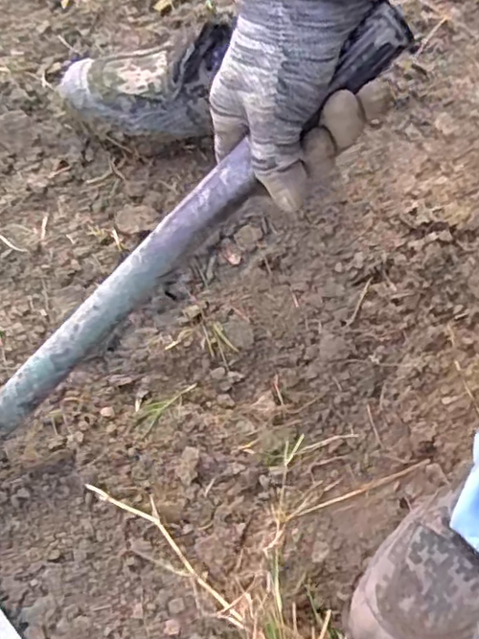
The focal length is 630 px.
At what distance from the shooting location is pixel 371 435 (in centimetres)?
50.6

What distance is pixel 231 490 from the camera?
480mm

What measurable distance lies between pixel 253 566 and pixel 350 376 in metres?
0.17

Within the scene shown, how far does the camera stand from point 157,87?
551 millimetres

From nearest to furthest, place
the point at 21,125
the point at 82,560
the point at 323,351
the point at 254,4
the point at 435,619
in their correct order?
the point at 254,4 → the point at 435,619 → the point at 82,560 → the point at 323,351 → the point at 21,125

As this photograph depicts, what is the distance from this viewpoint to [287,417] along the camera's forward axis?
0.51 metres

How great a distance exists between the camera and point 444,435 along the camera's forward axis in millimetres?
504

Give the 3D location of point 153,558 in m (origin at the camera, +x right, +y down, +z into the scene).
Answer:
(-0.065, 0.182, 0.462)

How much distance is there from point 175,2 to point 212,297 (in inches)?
12.98

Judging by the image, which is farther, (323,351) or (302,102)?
(323,351)

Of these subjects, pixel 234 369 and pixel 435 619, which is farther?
pixel 234 369

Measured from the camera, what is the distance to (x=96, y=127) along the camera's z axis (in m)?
0.56

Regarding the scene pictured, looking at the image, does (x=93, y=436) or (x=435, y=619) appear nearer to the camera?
(x=435, y=619)

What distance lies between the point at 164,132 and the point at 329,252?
0.581ft

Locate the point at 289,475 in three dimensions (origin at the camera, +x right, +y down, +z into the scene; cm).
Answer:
(4.0, 12.5, 49.2)

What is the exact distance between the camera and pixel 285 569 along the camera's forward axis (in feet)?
1.50

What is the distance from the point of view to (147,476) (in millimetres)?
484

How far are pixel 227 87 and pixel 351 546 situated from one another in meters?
0.34

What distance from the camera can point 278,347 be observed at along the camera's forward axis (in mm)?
528

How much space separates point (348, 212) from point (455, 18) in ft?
0.84

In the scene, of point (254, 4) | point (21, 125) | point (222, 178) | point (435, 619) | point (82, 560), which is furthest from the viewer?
point (21, 125)

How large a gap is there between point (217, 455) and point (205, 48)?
1.064 feet

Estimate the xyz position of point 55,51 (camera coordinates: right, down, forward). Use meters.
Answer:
(-0.179, -0.258, 0.639)
